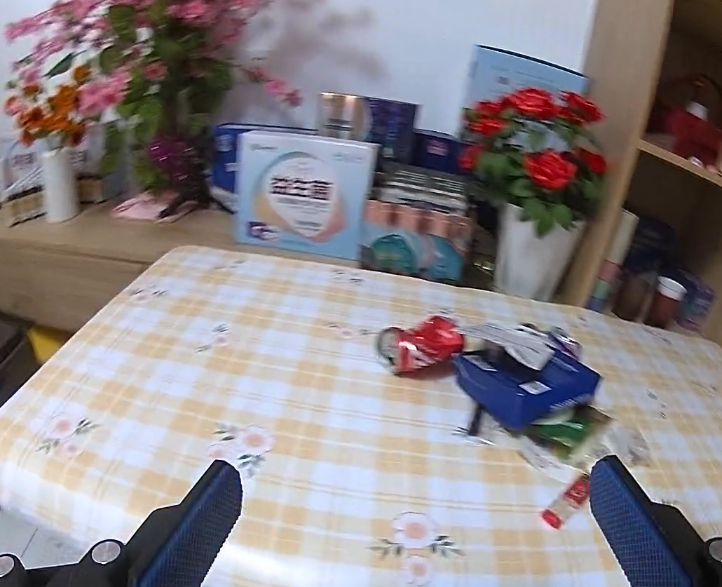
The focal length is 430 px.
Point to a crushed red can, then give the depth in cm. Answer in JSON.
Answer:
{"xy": [419, 345], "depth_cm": 50.1}

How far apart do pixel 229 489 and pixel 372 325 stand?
0.517m

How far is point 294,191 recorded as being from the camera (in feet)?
2.777

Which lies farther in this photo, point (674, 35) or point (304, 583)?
point (674, 35)

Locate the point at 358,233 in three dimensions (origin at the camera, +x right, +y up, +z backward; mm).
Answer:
(-6, 120, -863)

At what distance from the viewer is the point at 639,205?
96.6 cm

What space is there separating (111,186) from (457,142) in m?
0.980

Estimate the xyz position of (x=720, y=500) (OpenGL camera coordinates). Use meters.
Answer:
(0.433, -0.243, -0.342)

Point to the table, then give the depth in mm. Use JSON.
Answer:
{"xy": [310, 433], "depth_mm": 412}

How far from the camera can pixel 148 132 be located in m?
0.951

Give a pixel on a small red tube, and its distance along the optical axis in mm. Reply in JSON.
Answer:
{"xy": [566, 503], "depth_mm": 347}

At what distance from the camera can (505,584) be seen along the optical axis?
0.274 meters

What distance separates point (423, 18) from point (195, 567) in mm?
1124

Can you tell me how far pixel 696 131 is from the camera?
729 millimetres

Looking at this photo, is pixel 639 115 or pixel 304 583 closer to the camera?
pixel 304 583

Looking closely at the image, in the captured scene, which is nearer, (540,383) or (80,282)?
(540,383)

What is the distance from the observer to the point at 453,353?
1.659 ft

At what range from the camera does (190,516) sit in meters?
0.080

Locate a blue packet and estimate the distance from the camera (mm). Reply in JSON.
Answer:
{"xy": [524, 387], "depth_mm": 436}

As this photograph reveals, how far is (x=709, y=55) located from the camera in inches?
28.64

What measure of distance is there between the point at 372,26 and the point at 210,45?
1.294 ft
